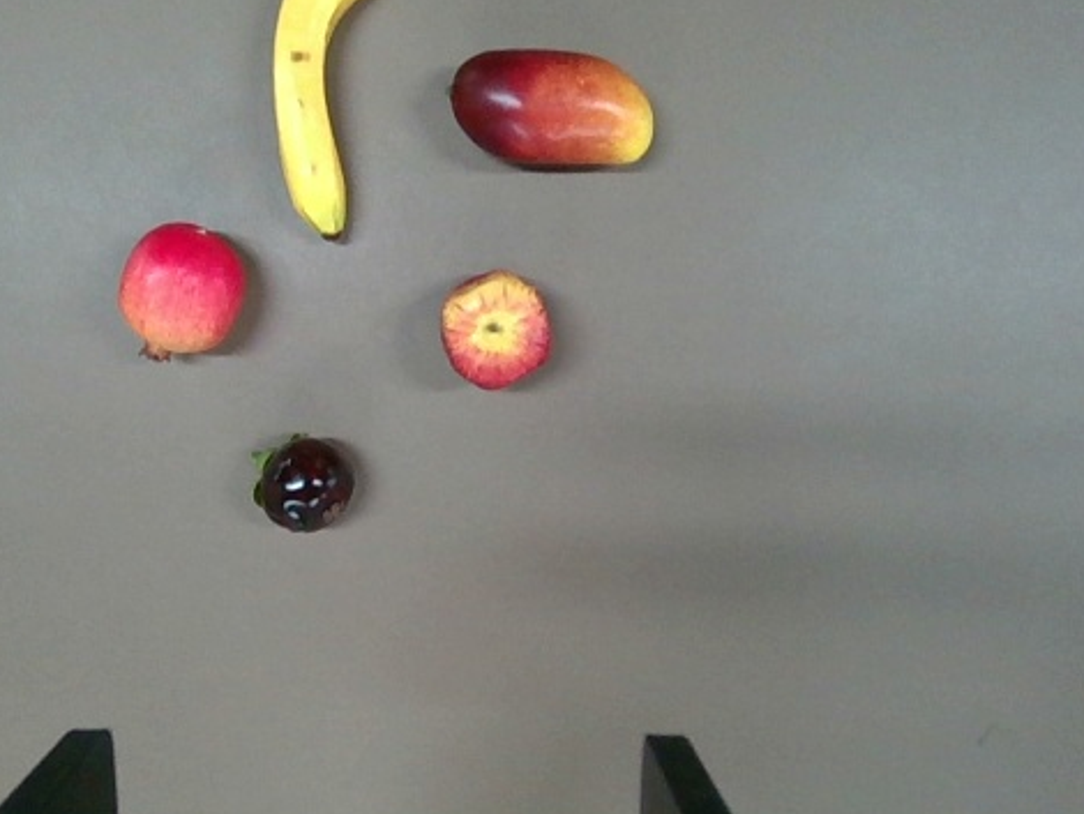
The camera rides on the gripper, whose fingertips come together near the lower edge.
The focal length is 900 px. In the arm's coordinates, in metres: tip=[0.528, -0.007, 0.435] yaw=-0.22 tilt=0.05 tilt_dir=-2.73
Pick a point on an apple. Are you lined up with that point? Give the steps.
Apple: pixel (497, 319)
Going straight down, the gripper lands at: (446, 457)
Offset right in the picture ≈ 0.033 m
Offset up in the picture ≈ 0.090 m
Picture right, in the arm's axes = (cos(yaw), sin(yaw)) = (cos(-0.22), sin(-0.22)) = (0.976, -0.218)
Picture up, in the arm's axes = (-sin(yaw), cos(yaw)) = (0.218, 0.976)
Move = offset right × picture right + offset up × picture up = 0.033 × (0.976, -0.218) + 0.090 × (0.218, 0.976) = (0.052, 0.081) m
New position = tip + move = (0.528, -0.007) + (0.052, 0.081) = (0.580, 0.074) m
Length of the move = √(0.052² + 0.081²) = 0.096 m
Lined up (within 0.02 m)? 0.096 ≥ 0.02, so no
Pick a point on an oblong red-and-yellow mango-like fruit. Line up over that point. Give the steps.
Oblong red-and-yellow mango-like fruit: pixel (543, 109)
Going straight down, the gripper lands at: (446, 457)
Offset right in the picture ≈ 0.061 m
Offset up in the picture ≈ 0.209 m
Picture right, in the arm's axes = (cos(yaw), sin(yaw)) = (cos(-0.22), sin(-0.22)) = (0.976, -0.218)
Picture up, in the arm's axes = (-sin(yaw), cos(yaw)) = (0.218, 0.976)
Move = offset right × picture right + offset up × picture up = 0.061 × (0.976, -0.218) + 0.209 × (0.218, 0.976) = (0.105, 0.191) m
New position = tip + move = (0.528, -0.007) + (0.105, 0.191) = (0.633, 0.184) m
Length of the move = √(0.105² + 0.191²) = 0.218 m
Lined up before moving (within 0.02 m)? 0.218 ≥ 0.02, so no
